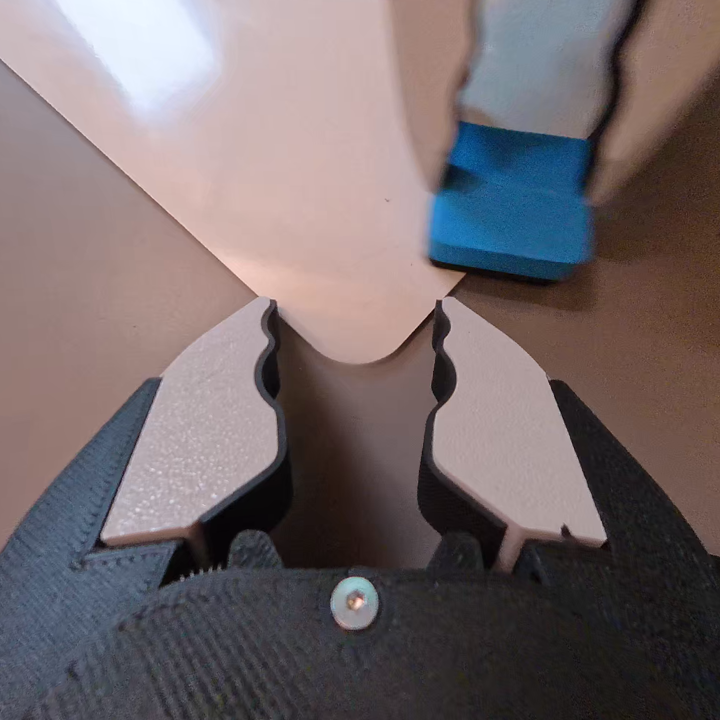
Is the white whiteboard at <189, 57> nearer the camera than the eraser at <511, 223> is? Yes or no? no
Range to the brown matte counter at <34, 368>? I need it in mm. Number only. 144
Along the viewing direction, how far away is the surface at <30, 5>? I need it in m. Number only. 0.176
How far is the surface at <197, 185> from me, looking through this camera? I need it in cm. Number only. 15.7
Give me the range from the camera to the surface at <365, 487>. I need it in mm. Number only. 136
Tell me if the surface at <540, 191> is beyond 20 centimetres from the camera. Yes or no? no
